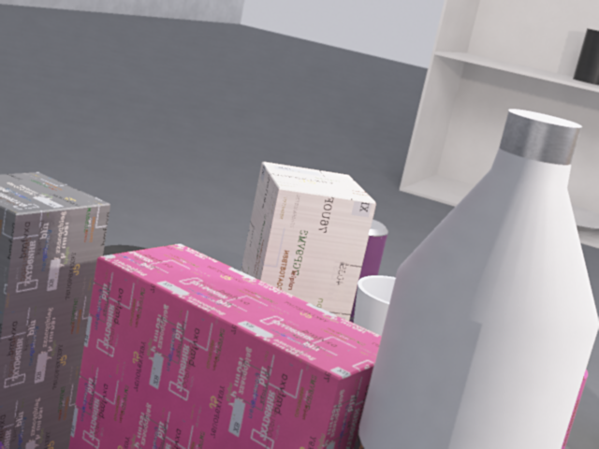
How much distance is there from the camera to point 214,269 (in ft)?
1.650

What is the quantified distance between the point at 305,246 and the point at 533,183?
0.931 ft

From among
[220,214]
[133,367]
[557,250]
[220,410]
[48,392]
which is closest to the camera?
[557,250]

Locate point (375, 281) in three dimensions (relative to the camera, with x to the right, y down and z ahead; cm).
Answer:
(6.8, 5.0, 80.5)

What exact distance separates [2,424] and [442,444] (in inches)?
11.03

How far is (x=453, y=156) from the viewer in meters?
1.910

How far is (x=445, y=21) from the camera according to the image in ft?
5.436

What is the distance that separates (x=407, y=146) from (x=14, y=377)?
1.809 m

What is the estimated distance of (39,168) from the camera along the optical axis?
1342mm

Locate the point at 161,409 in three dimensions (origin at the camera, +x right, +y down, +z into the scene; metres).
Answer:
(-0.071, 0.096, 0.467)

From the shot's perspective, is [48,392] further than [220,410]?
Yes

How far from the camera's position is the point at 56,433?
1.848ft

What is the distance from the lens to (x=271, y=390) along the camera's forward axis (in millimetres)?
421

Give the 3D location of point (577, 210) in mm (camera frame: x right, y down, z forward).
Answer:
(550, -29, 1783)

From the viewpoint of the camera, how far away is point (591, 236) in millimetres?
1643

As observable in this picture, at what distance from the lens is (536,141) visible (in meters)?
0.360

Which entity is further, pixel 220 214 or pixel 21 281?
pixel 220 214

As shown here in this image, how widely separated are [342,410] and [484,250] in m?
0.104

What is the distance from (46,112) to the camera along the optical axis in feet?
5.746

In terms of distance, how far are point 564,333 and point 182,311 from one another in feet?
0.621

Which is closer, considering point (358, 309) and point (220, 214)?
point (358, 309)

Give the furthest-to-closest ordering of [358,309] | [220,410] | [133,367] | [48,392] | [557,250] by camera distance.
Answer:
[358,309] > [48,392] > [133,367] > [220,410] > [557,250]

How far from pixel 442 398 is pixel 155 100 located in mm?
1869
